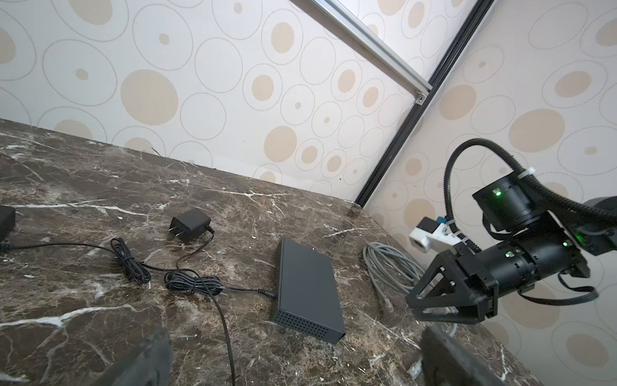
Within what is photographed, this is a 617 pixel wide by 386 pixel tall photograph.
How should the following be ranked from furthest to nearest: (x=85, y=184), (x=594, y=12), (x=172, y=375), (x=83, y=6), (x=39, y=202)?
(x=594, y=12), (x=83, y=6), (x=85, y=184), (x=39, y=202), (x=172, y=375)

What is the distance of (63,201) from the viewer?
0.315 metres

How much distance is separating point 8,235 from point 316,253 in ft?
1.325

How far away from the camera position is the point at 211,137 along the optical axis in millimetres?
621

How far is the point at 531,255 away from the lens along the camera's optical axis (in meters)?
0.329

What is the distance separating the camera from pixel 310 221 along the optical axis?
0.636 m

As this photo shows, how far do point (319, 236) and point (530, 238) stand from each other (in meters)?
0.366

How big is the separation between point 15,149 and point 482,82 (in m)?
1.064

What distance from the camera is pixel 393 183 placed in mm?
955

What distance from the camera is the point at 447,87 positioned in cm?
86.3

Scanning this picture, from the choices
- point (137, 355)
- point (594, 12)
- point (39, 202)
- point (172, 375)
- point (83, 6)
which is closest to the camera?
point (137, 355)

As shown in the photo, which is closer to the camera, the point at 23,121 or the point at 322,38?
the point at 23,121

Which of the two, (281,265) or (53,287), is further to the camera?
(281,265)

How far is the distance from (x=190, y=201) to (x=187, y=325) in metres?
0.241

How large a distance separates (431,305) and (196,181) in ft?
1.540

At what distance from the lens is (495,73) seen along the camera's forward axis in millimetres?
763

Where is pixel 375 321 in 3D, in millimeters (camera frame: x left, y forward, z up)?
(-115, 437, -207)

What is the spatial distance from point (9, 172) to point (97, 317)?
248 mm

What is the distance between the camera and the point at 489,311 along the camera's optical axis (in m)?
0.337

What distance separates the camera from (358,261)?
586 millimetres

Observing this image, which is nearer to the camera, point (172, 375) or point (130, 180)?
point (172, 375)

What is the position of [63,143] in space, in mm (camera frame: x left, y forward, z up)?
(417, 409, 78)

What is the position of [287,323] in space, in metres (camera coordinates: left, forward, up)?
(0.028, 0.328, -0.160)
